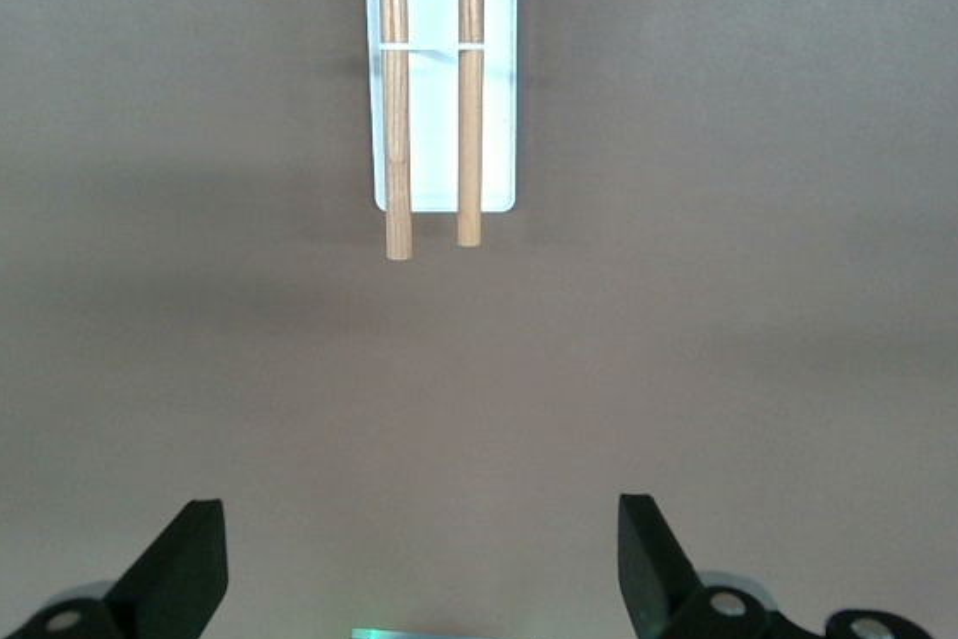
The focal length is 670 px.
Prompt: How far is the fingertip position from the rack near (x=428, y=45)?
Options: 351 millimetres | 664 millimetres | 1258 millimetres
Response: 351 millimetres

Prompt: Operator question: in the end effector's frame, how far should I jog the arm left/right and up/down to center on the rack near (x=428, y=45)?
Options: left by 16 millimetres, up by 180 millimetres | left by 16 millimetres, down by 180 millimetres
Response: left by 16 millimetres, up by 180 millimetres

